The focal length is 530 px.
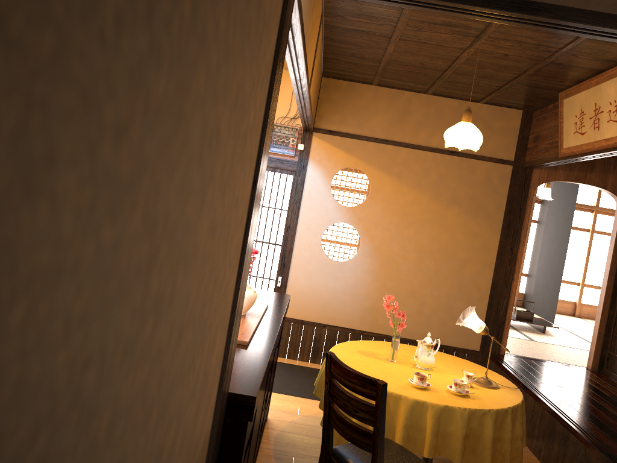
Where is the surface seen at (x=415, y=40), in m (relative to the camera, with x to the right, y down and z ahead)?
(0.81, -1.33, 4.06)

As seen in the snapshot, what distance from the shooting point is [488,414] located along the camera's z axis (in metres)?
3.09

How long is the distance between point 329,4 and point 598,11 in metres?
2.15

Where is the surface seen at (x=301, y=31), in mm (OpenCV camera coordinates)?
(-31, -819, 2373)

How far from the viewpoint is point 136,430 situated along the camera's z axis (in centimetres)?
86

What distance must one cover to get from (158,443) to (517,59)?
156 inches

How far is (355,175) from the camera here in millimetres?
16559

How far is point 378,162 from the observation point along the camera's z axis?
18.6 ft

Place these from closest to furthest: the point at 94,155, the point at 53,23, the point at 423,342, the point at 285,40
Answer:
the point at 53,23 < the point at 94,155 < the point at 285,40 < the point at 423,342

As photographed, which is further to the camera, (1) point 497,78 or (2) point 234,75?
(1) point 497,78

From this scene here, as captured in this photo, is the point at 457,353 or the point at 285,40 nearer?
the point at 285,40

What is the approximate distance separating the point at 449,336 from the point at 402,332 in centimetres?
51

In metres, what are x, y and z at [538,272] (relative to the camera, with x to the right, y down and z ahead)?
(4.06, 0.99, 9.42)

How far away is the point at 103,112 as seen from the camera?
1.76 ft

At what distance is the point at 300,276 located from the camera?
5.73 metres

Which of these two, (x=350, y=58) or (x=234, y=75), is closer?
(x=234, y=75)

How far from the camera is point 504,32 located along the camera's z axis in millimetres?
3584

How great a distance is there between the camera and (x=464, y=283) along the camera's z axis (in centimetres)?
569

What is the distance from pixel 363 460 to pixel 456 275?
131 inches

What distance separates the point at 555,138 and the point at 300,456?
3.57 m

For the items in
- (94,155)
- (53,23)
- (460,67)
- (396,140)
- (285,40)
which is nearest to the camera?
(53,23)

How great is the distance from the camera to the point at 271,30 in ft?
5.16

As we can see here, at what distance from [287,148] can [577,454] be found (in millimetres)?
3730
